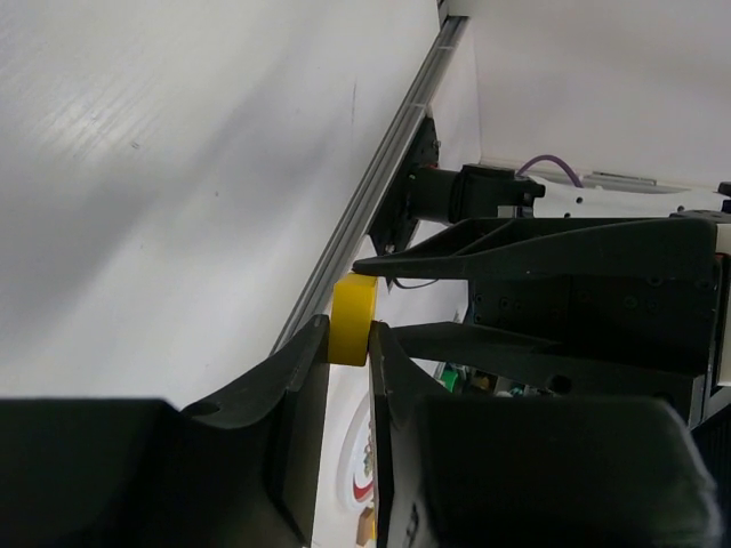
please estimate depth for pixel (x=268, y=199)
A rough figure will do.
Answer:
I'd estimate 327 millimeters.
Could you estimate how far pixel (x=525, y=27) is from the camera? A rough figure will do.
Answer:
I'd estimate 609 millimeters.
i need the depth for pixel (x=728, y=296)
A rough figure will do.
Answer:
It's roughly 157 millimeters from the lens.
